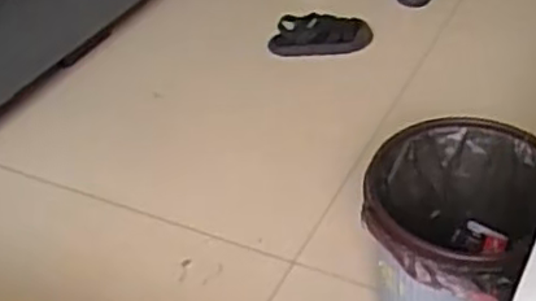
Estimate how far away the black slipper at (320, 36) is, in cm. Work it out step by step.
Opposite edges: (270, 39), (373, 34)
Real size parallel to the image plane ≈ 21.0 cm
Size in pixels = √((373 - 270)² + (39 - 34)²) = 103 px
Focal length ≈ 790 px
Distance = focal length · real size / size in pixels = 790 · 21.0 / 103 = 161.1 cm
